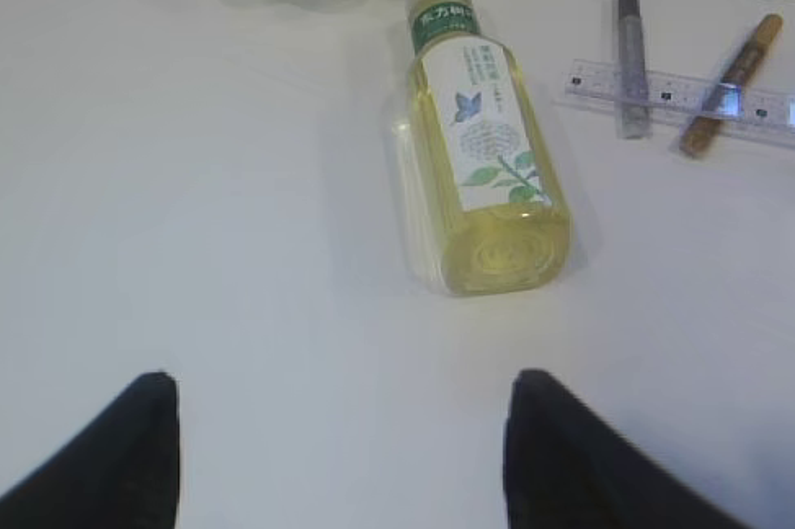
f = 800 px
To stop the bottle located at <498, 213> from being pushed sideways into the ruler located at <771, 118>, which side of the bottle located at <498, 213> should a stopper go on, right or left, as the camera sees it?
right
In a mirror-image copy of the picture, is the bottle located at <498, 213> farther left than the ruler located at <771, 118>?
no
